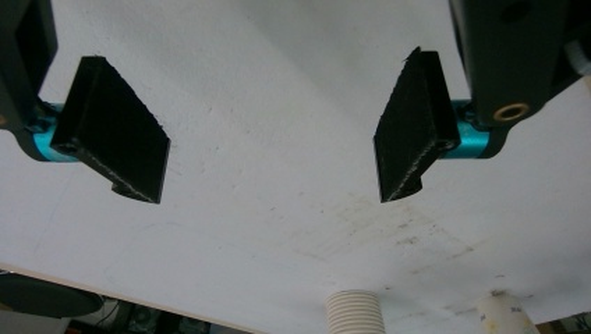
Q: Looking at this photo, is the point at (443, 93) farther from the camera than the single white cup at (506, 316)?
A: No.
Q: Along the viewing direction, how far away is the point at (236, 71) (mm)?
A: 176 mm.
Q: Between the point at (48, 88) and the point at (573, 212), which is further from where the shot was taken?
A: The point at (573, 212).
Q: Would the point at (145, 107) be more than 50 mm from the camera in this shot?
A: Yes.
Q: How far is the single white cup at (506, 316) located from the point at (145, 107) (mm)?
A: 490 mm.
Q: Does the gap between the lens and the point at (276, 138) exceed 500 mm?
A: No.
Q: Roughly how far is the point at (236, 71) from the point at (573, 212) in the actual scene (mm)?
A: 326 mm.
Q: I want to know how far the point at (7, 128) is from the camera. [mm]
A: 74 mm.
